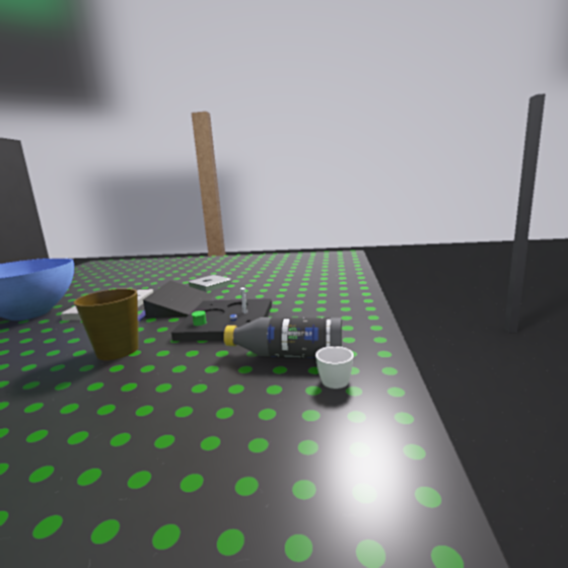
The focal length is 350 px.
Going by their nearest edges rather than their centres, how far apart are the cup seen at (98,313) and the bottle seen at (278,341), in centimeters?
15.1
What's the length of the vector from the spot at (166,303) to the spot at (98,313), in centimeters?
21.7
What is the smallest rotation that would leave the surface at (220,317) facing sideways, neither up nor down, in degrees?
85
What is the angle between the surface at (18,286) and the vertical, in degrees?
14
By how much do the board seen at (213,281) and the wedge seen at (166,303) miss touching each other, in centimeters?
2.6
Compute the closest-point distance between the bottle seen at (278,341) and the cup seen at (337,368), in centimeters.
1.8
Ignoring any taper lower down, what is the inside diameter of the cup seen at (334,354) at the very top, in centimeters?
4.3
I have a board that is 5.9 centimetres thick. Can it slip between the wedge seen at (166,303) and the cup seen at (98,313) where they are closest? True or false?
True.
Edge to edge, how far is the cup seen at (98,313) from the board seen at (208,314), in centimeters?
5.1
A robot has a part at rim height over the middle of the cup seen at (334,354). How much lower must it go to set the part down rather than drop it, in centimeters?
3.2
